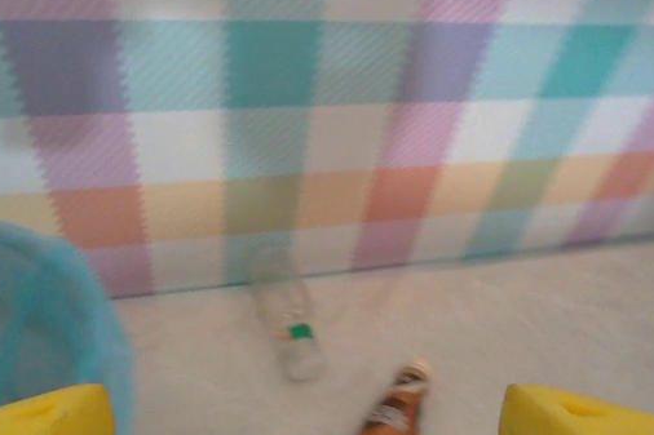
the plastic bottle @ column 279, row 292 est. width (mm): 61
